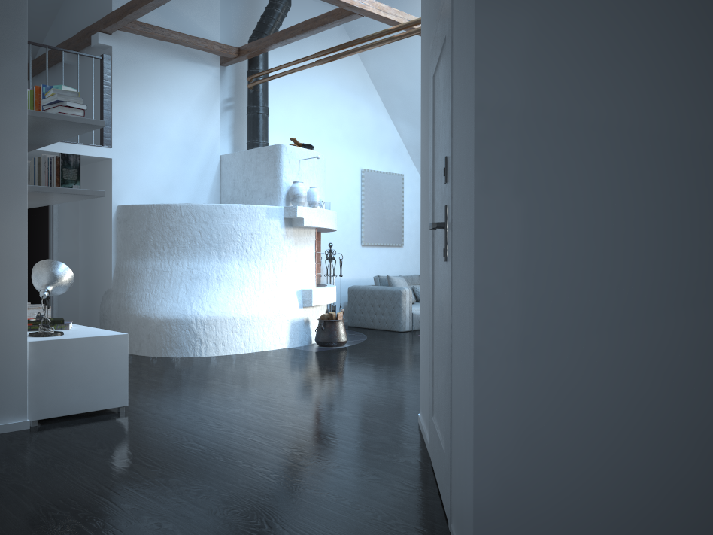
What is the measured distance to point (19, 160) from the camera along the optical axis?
383 cm

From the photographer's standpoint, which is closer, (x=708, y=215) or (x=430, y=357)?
(x=708, y=215)

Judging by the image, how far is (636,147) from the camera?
1.55 meters

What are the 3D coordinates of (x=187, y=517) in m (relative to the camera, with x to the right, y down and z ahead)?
(-0.65, 0.96, 2.56)

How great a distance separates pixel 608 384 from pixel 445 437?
1091mm

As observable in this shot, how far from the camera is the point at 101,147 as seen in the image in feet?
23.9

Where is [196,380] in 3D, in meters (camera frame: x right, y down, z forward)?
(-1.31, 0.92, 5.46)

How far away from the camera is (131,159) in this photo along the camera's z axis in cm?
754

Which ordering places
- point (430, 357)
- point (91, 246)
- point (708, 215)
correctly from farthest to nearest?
point (91, 246), point (430, 357), point (708, 215)

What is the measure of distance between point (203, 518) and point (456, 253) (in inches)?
54.7

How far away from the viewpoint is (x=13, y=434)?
374 centimetres

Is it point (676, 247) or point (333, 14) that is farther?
point (333, 14)

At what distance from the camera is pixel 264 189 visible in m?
7.74

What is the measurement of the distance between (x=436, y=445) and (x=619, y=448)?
4.79 feet

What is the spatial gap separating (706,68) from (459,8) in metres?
0.97

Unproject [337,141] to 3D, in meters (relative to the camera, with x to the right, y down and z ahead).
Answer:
(-0.29, -1.89, 10.03)

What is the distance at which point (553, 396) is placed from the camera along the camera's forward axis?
170 cm

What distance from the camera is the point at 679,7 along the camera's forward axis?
1476mm

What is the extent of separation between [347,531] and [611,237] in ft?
4.85

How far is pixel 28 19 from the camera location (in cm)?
843

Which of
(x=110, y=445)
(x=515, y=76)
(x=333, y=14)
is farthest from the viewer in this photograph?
(x=333, y=14)

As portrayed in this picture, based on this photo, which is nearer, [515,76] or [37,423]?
[515,76]

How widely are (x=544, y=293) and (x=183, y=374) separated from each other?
15.0 ft
